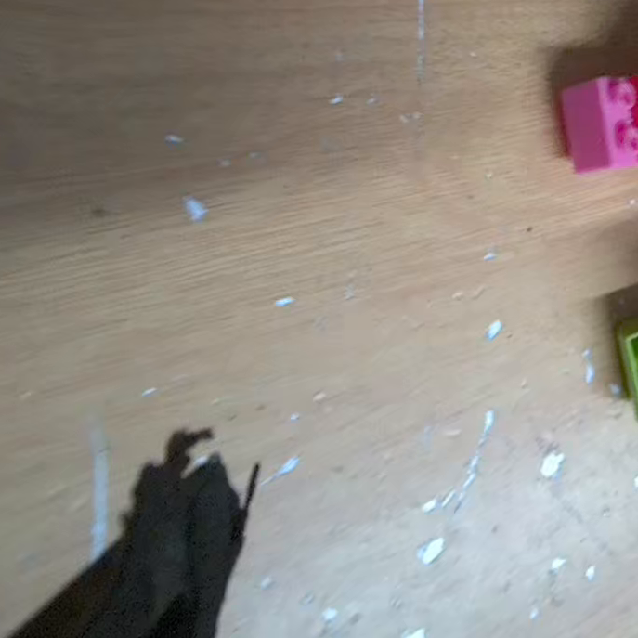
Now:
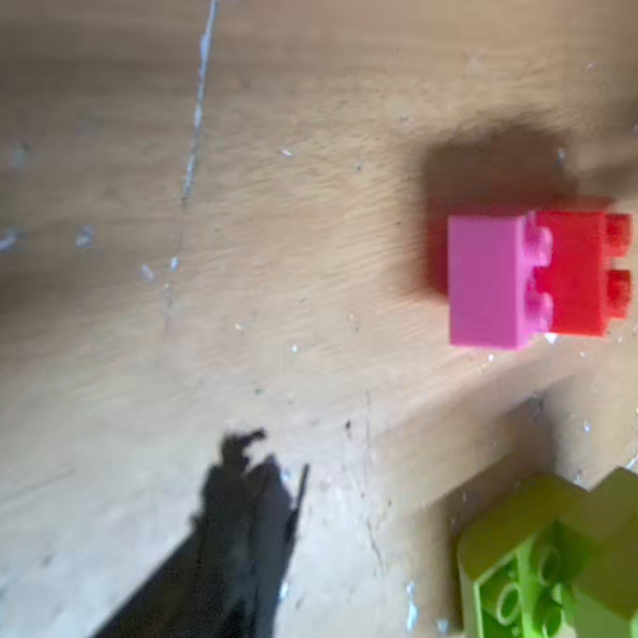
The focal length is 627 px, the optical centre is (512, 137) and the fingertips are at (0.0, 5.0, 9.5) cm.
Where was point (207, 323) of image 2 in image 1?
[438, 153]
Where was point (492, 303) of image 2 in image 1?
[593, 138]
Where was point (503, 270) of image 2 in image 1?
[595, 113]
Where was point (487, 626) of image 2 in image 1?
out of view
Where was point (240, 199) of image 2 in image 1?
[449, 81]
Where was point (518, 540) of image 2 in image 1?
out of view
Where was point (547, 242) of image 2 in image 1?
[628, 92]
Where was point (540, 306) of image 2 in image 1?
[630, 139]
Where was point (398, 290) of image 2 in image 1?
[553, 145]
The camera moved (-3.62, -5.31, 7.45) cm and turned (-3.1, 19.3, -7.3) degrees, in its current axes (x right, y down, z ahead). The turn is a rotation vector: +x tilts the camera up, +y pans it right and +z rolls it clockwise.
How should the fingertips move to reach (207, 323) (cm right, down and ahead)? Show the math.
Same point in image 1: (438, 153)
Lens distortion: small
Without the rotation = (438, 153) rotated by (3.1, -19.3, 7.3) degrees = (207, 94)
Disparity in y = 94 − 323 = -229 px
Pixels from centre = 94 − 137 = -43 px
Depth = (focal length × move down − pixels from centre × move ahead) ÷ disparity = (627 × (-5.31) − (-43) × 7.45) ÷ (-229) = (-3329.37 − (-320.35)) ÷ (-229) = -3009.02 ÷ (-229) = 13.1 cm
Right of the camera ≈ -6.4 cm
Down from the camera ≈ 3.7 cm
Offset = (right, down, depth) − fingertips = (-6.4, 3.7, 13.1) − (0.0, 5.0, 9.5) = (-6.4, -1.3, 3.6) cm
Between the fingers? no
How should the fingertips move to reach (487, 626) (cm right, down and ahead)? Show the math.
Same point in image 1: out of view, so can't triangulate
Depth by eye ≈ 17.3 cm
Right of the camera ≈ -0.7 cm
Down from the camera ≈ 12.7 cm
Offset = (right, down, depth) − fingertips = (-0.7, 12.7, 17.3) − (0.0, 5.0, 9.5) = (-0.7, 7.7, 7.8) cm
Between the fingers? no
